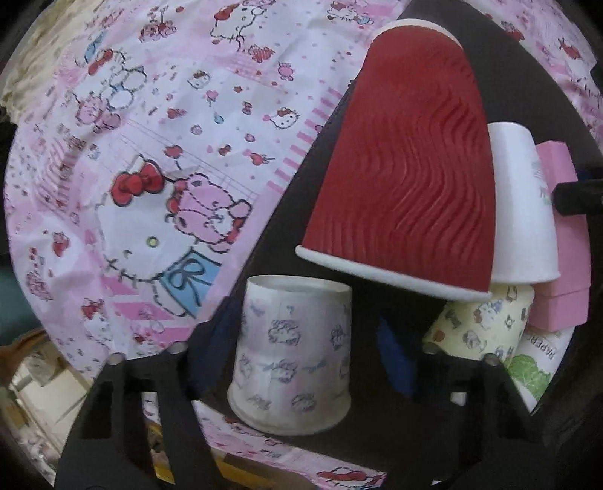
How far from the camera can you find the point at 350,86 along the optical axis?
0.418 ft

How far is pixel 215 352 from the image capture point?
3.32 inches

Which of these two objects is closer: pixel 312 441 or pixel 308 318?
pixel 308 318

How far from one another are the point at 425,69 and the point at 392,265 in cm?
7.9

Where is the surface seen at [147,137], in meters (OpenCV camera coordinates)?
(-0.124, -0.083, 0.140)

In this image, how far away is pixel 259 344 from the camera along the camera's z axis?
0.301ft

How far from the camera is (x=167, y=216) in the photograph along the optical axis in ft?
0.48

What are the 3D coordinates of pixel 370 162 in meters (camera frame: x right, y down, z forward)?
(0.019, -0.023, 0.063)

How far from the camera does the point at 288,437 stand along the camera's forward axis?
16.5 centimetres

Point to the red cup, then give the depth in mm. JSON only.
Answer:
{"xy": [407, 166], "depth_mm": 59}

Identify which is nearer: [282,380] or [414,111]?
[414,111]

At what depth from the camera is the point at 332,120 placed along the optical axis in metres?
0.13

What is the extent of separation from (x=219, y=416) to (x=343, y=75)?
307 millimetres

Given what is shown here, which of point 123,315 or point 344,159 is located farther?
point 123,315

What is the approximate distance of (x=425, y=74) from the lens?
63 mm

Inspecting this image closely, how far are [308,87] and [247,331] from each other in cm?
15.1

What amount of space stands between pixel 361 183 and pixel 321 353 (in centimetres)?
7.0

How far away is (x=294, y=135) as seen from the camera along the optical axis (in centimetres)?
13.7
